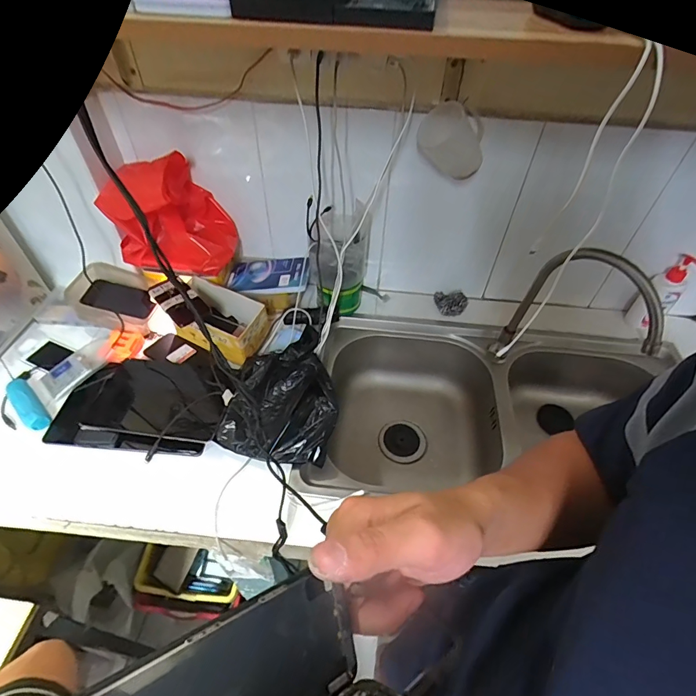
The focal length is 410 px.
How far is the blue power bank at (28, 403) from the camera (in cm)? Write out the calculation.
Edge pixels: (11, 380), (43, 430)
True size ≈ 10.6 cm
Size in pixels = sqrt((43 - 11)^2 + (430 - 380)^2) = 59 px
Distance = focal length * true size / size in pixels = 410 * 10.6 / 59 = 73.7 cm
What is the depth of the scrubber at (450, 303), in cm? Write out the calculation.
Edge pixels: (433, 301), (468, 301)
True size ≈ 7.9 cm
Size in pixels = 468 - 433 = 35 px
Distance = focal length * true size / size in pixels = 410 * 7.9 / 35 = 92.5 cm
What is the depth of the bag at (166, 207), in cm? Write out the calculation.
Edge pixels: (123, 164), (210, 277)
True size ≈ 27.6 cm
Size in pixels = sqrt((210 - 123)^2 + (277 - 164)^2) = 143 px
Distance = focal length * true size / size in pixels = 410 * 27.6 / 143 = 79.1 cm
